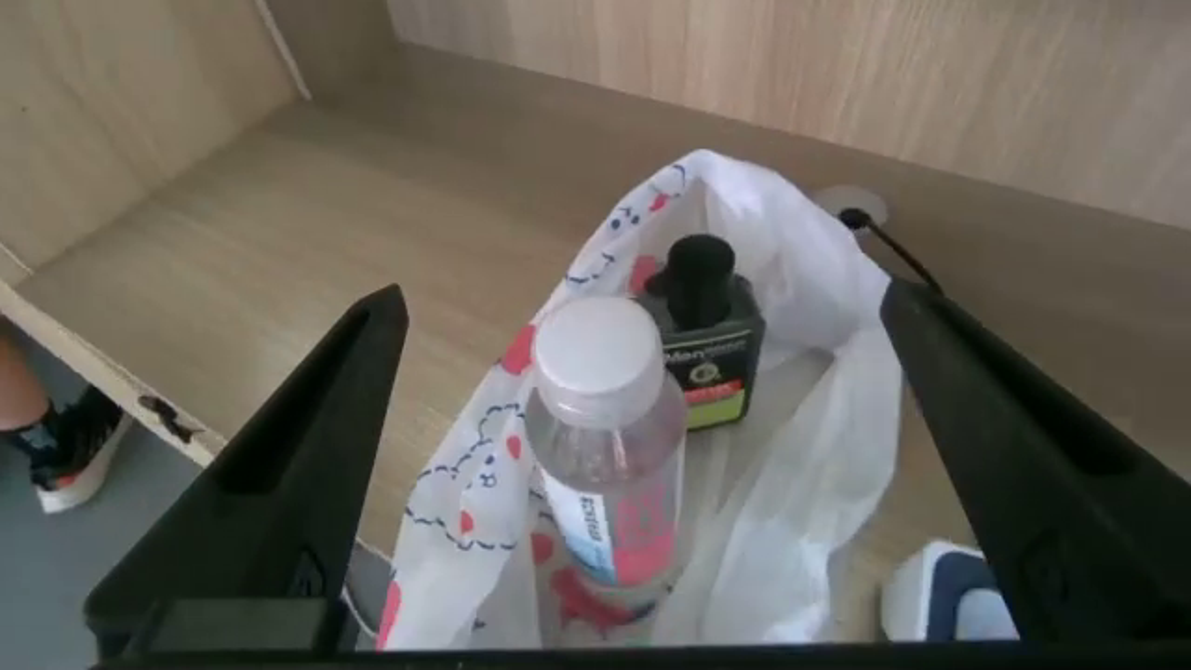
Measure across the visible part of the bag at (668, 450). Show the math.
Real size ≈ 18.1 cm
Opposite edges: (489, 371), (853, 533)
Size in the image = sqrt((853 - 489)^2 + (533 - 371)^2) = 398 px
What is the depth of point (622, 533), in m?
0.223
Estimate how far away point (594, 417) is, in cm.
17.4
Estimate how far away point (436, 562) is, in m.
0.231
